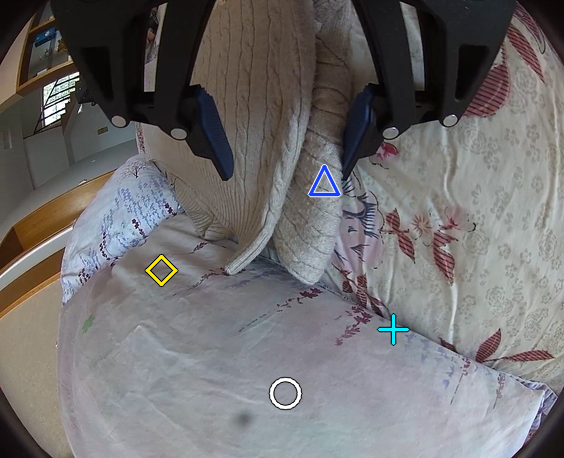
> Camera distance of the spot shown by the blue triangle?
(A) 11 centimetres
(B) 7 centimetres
A
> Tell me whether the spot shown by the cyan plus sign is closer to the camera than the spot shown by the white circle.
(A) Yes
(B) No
B
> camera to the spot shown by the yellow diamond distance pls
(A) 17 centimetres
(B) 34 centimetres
A
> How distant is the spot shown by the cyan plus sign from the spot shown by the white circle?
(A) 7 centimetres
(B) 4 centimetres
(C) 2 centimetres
A
